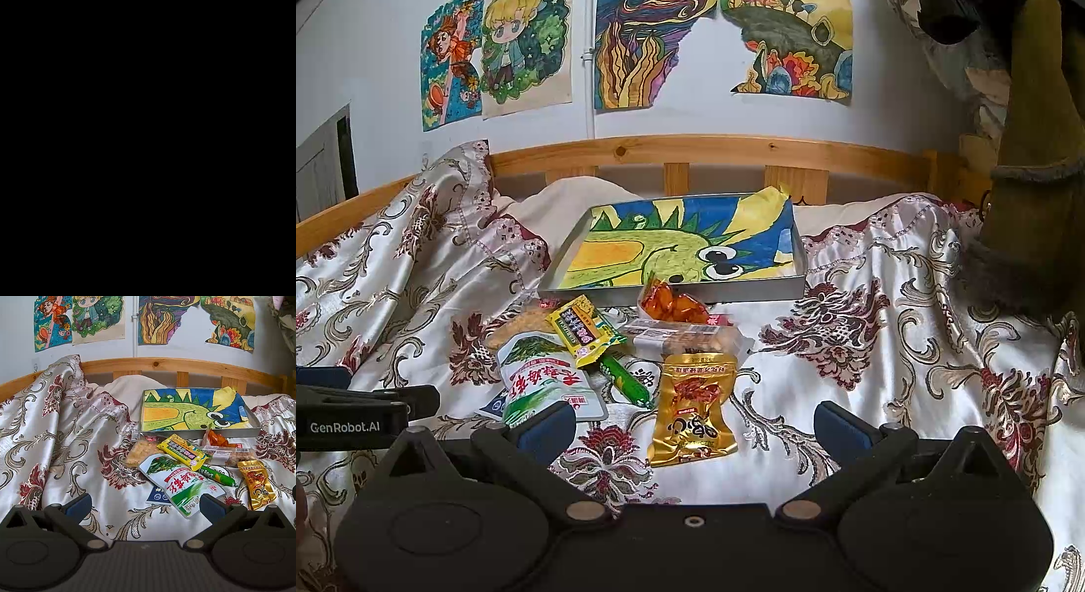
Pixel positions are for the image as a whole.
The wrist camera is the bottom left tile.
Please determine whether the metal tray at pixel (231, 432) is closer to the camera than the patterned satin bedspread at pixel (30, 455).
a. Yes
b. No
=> b
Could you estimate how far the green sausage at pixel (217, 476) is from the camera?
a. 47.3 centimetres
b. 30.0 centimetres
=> b
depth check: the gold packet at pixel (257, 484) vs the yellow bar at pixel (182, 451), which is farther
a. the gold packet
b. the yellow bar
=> b
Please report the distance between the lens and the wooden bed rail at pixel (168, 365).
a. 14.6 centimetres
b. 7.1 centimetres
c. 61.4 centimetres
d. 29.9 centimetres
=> c
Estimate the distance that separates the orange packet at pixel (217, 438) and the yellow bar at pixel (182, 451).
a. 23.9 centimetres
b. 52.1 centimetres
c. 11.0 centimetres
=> c
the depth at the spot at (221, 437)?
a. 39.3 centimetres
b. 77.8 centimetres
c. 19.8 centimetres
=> a
